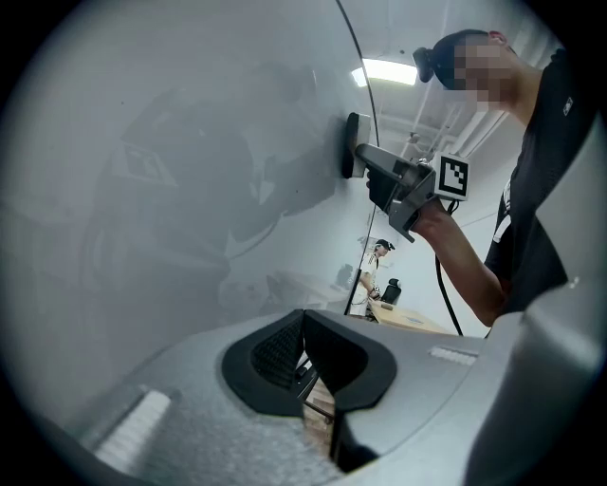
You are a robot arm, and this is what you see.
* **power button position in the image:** no power button visible
* **pixel of the eraser:** 352,144
